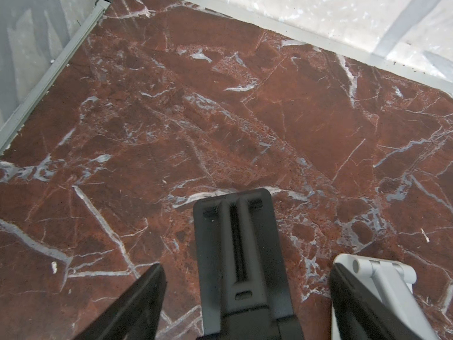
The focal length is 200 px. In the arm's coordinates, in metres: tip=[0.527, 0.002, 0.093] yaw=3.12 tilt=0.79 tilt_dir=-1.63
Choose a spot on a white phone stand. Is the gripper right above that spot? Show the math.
White phone stand: at (385, 277)
Going straight down, the gripper lands at: (245, 270)
Gap right in the image ≈ 0.103 m
Gap up in the image ≈ -0.011 m
Image right, in the arm's axes = (cos(yaw), sin(yaw)) = (cos(3.12), sin(3.12)) = (-1.000, 0.022)
Image up, in the arm's axes = (-sin(yaw), cos(yaw)) = (-0.022, -1.000)
Move = gap right · image right + gap up · image up = 0.103 · (-1.000, 0.022) + (-0.011) · (-0.022, -1.000) = (-0.103, 0.013) m
Target = tip + move = (0.527, 0.002) + (-0.103, 0.013) = (0.424, 0.015) m
Distance to move = √((-0.103)² + 0.013²) = 0.104 m
Lined up (within 0.02 m)? 0.104 ≥ 0.02, so no
